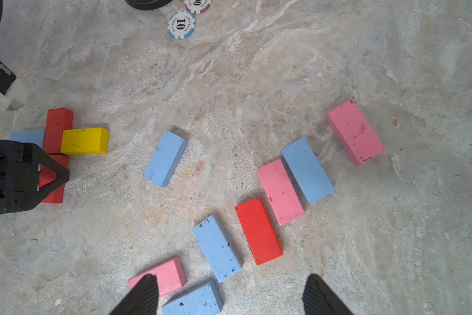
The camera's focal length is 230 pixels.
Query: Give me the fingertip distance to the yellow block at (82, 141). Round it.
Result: 12 inches
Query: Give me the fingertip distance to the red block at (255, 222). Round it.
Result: 6 inches
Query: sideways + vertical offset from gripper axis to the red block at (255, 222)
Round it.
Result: Right: 1 inch, down: 3 inches
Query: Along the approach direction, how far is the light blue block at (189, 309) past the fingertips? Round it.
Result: 3 inches
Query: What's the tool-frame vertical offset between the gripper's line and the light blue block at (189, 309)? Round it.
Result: Down: 6 inches
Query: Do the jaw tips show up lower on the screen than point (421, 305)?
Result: No
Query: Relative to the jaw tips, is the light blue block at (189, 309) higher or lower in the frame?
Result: Lower
